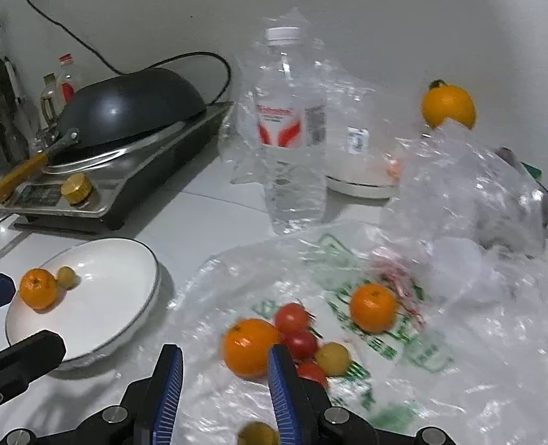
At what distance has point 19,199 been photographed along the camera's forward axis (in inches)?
16.24

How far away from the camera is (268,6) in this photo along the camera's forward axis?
550 millimetres

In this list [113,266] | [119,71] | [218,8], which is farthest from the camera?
[119,71]

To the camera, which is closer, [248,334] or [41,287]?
[248,334]

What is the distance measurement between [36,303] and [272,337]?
251 millimetres

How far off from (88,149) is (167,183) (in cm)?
15.0

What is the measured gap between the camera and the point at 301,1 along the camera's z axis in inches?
20.76

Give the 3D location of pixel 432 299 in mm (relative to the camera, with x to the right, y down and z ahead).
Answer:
(136, 60, 249)

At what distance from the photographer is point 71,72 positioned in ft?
2.09

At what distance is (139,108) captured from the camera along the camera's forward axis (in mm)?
487

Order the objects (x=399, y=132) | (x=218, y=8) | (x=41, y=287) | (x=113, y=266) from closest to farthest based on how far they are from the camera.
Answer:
(x=41, y=287)
(x=113, y=266)
(x=399, y=132)
(x=218, y=8)

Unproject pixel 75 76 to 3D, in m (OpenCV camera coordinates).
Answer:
(-0.464, -0.380, 0.643)

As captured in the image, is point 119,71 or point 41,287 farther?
point 119,71

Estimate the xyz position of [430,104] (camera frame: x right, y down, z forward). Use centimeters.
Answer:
(26.1, -19.9, 47.5)

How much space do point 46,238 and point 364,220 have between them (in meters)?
0.47

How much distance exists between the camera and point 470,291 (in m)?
0.23

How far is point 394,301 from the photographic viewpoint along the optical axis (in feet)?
0.82

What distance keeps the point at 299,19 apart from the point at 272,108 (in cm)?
23.0

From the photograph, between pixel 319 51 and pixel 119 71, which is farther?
pixel 119 71

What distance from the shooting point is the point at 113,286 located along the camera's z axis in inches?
12.43

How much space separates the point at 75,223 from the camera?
42.2 cm

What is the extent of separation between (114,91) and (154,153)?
0.17 meters

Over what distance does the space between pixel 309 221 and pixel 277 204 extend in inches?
1.58
